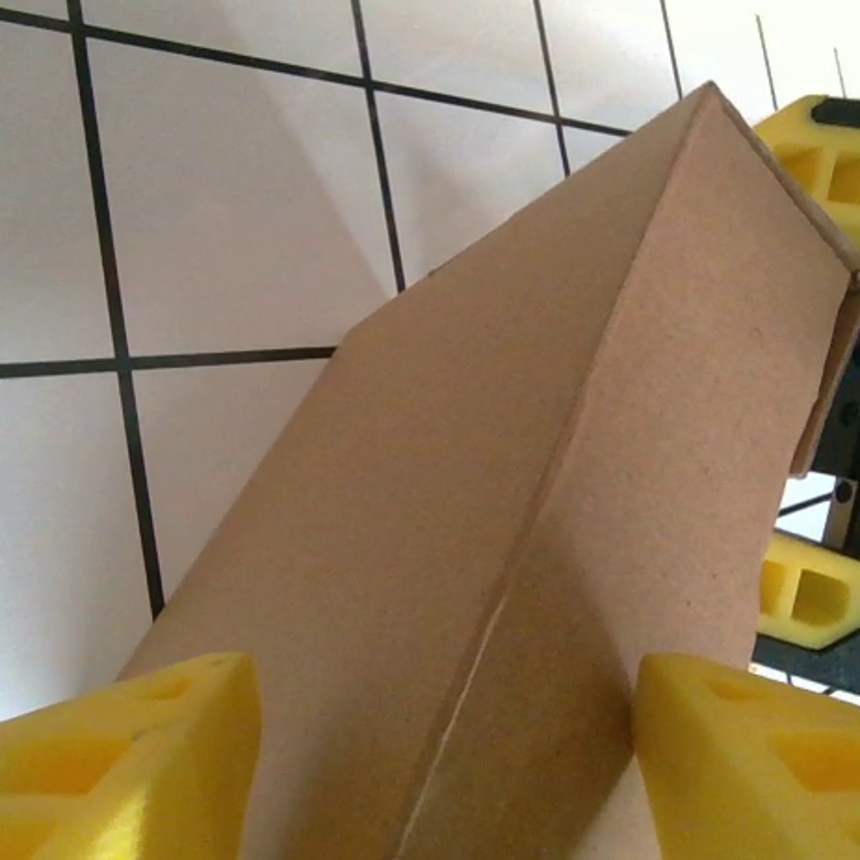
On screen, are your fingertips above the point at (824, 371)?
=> No.
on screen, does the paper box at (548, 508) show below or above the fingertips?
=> Above.
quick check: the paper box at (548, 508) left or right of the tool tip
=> Right.
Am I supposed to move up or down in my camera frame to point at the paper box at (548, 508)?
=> Up.
